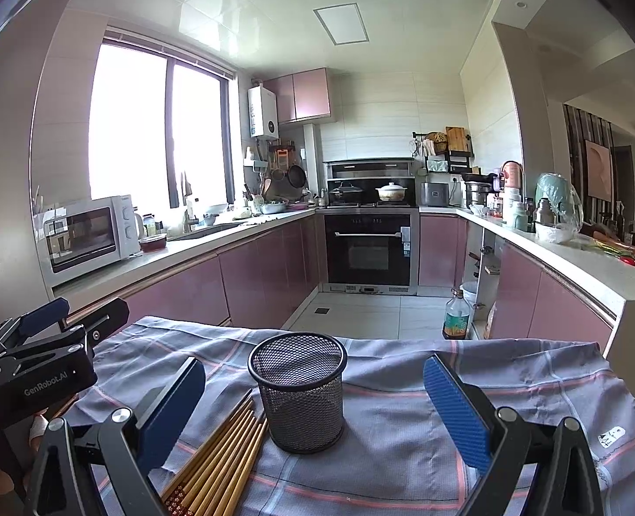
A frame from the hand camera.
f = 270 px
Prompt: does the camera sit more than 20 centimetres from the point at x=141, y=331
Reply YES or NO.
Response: YES

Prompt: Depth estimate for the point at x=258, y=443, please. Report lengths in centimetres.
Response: around 22.1 centimetres

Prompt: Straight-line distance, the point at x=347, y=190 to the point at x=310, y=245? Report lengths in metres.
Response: around 0.632 metres

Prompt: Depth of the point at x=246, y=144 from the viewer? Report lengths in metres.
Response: around 2.307 metres

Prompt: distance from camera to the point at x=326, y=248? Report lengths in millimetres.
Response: around 2471 millimetres

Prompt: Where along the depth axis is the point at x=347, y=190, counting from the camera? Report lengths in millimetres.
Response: around 2438 millimetres

